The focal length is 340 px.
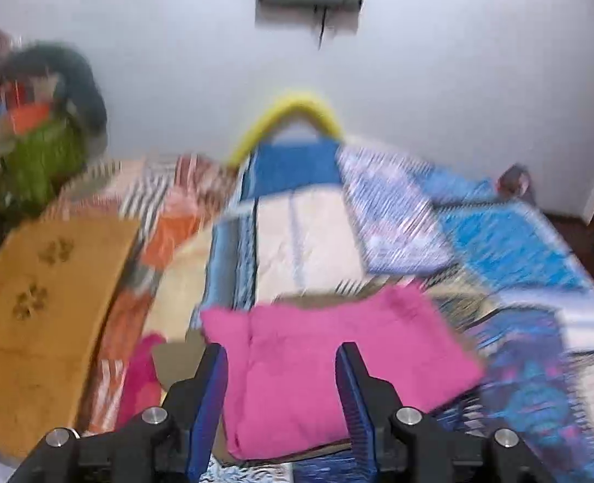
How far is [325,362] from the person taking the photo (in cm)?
30.7

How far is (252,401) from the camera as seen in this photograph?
0.27 meters

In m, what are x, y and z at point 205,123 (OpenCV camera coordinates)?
(-0.405, -0.539, 1.405)

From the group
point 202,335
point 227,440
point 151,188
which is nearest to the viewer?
point 227,440

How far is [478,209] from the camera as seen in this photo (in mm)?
621

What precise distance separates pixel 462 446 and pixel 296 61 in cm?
146.3

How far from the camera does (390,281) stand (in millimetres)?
496

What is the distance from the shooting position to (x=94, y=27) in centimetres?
105.1

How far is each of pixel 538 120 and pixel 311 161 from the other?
160.9 cm

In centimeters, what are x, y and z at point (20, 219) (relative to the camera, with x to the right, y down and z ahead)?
(-117.1, -12.3, 106.5)

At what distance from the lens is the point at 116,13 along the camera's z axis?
3.418ft

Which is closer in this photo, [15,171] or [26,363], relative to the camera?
[26,363]

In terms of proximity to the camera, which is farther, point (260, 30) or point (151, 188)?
point (260, 30)

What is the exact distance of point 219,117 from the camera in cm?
139.5

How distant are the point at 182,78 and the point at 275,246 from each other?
44.46 inches

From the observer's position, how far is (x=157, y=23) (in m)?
1.11

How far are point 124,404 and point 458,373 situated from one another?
35.6 centimetres
